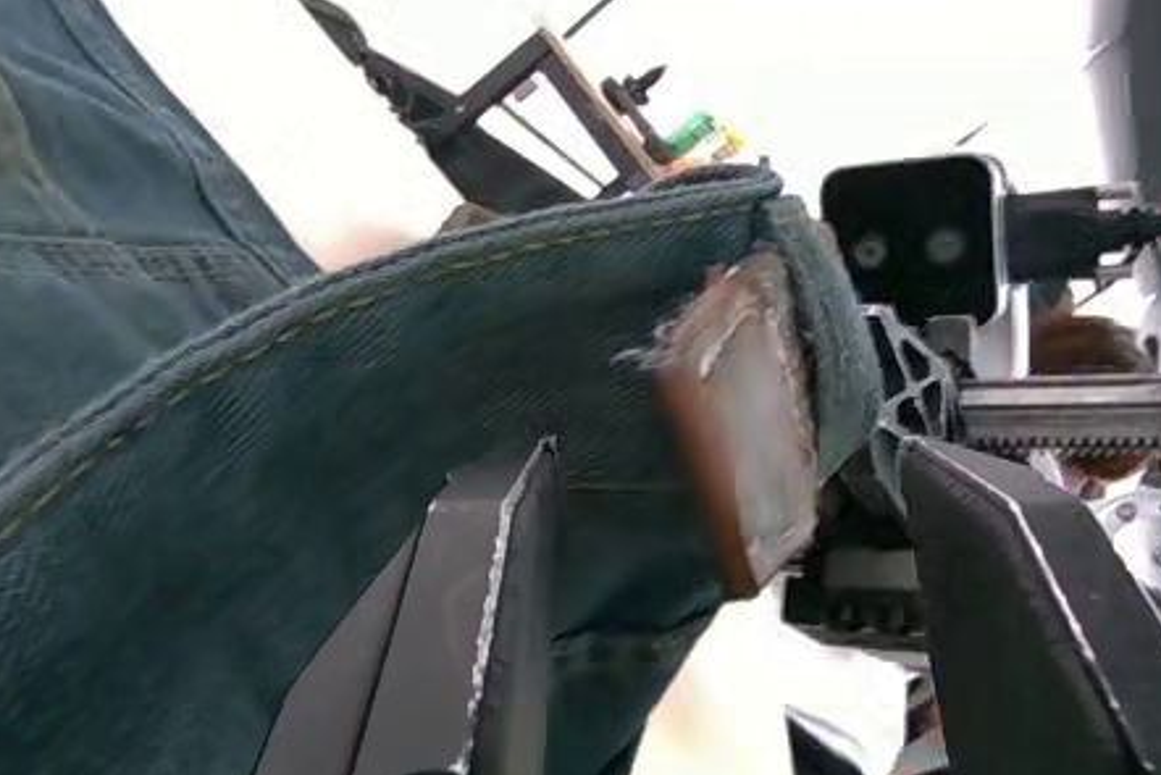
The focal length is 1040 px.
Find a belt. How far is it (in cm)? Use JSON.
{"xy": [739, 421], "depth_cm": 10.4}
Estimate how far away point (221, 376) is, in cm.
9.0
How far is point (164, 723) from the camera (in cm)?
9.4
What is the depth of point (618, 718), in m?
0.149
